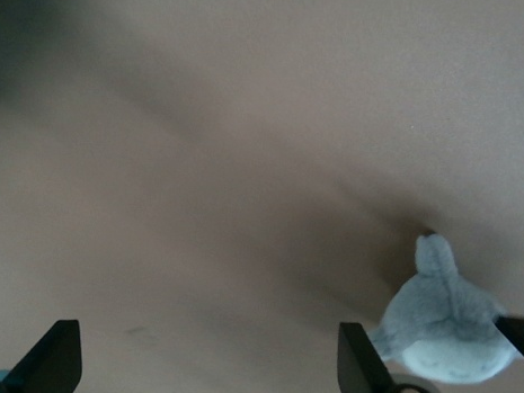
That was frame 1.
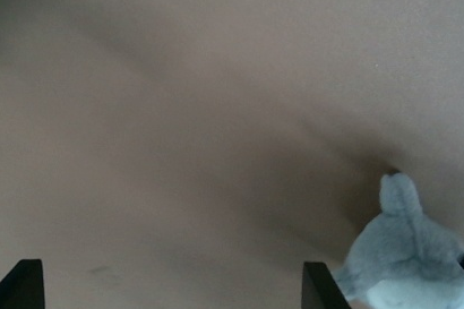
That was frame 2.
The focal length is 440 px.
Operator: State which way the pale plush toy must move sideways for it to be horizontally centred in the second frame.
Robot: Left
